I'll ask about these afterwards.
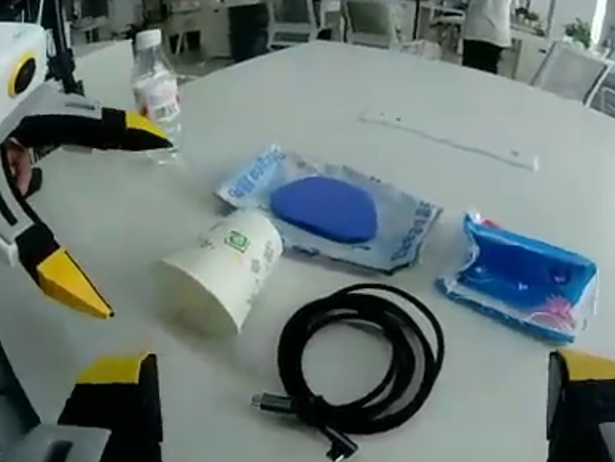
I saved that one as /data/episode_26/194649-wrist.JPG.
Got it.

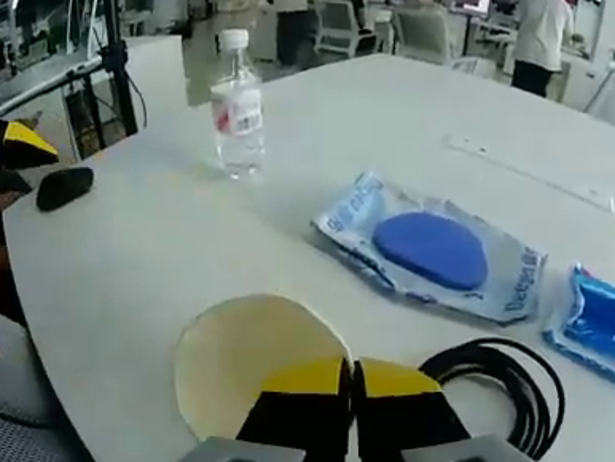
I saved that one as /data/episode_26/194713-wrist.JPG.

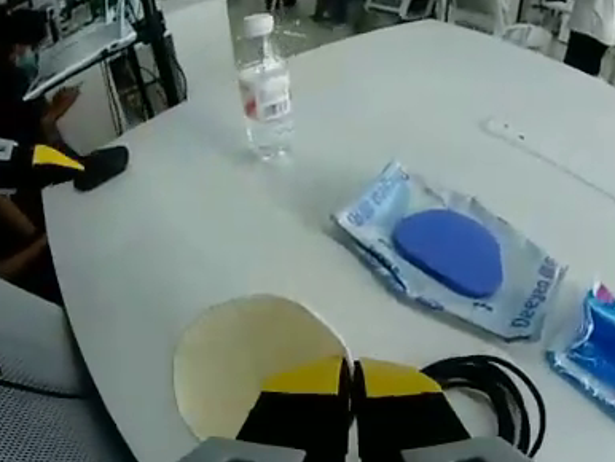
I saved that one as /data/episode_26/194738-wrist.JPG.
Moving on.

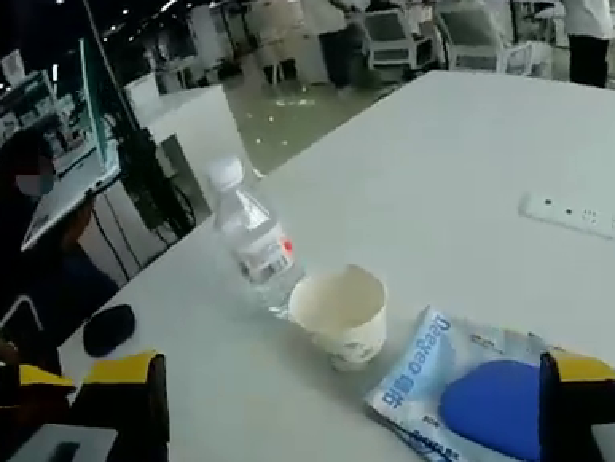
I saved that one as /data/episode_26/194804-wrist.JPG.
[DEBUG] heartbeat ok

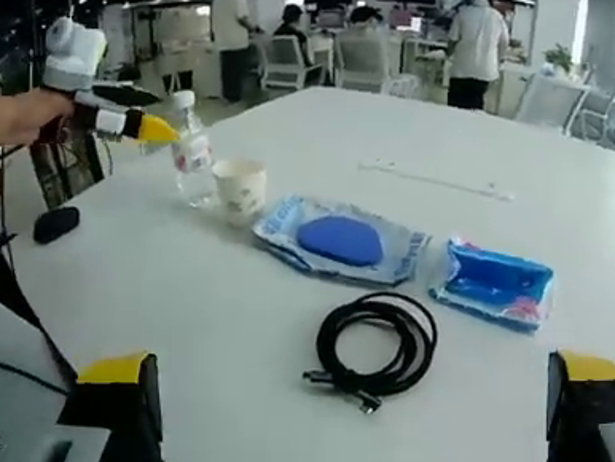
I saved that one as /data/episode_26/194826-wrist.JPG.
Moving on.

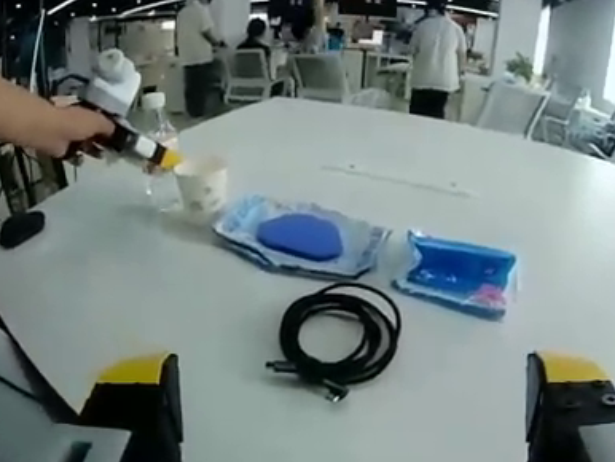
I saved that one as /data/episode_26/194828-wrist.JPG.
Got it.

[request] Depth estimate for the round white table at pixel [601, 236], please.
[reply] Around 42.7 cm
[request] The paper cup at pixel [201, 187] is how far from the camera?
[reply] Around 41.4 cm
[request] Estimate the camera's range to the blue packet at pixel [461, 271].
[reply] Around 34.4 cm
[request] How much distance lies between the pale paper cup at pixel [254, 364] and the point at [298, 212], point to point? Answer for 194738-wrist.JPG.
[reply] Around 23.4 cm
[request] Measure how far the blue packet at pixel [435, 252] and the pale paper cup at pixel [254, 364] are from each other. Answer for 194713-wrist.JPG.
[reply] Around 21.0 cm
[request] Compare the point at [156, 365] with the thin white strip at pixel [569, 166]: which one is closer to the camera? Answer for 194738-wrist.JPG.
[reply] The point at [156, 365]
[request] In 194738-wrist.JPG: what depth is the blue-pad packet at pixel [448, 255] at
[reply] Around 27.7 cm
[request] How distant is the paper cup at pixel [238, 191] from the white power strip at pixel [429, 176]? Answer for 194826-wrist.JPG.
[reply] Around 34.9 cm
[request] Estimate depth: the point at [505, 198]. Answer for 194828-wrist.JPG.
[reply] Around 54.4 cm
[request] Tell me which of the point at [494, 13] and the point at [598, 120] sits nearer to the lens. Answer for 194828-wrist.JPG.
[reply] The point at [598, 120]
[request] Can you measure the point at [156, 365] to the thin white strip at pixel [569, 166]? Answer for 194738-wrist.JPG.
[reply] Around 54.3 cm
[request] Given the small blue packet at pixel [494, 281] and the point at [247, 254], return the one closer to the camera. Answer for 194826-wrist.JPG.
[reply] The small blue packet at pixel [494, 281]
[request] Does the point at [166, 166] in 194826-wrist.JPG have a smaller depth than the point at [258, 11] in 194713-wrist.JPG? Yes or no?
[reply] Yes
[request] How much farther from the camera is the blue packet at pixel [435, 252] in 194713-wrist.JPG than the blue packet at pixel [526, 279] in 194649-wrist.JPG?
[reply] 4.8 cm
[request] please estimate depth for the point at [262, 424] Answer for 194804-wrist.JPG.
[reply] Around 26.3 cm
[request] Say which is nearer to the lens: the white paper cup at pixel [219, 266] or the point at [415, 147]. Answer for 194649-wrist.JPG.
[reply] The white paper cup at pixel [219, 266]
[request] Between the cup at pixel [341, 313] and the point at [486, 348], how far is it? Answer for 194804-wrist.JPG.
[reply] Around 12.4 cm
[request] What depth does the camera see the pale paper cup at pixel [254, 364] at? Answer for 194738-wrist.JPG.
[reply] Around 12.4 cm
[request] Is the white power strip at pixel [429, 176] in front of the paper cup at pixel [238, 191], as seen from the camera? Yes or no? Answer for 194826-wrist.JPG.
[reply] No
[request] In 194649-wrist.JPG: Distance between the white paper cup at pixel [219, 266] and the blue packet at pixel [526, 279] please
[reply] Around 23.8 cm
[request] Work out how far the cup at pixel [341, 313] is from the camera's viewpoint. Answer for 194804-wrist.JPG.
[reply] Around 25.4 cm
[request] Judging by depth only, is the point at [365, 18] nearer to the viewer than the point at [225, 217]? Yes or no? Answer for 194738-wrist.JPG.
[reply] No
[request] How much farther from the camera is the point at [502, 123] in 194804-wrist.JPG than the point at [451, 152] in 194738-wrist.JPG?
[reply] 14.3 cm
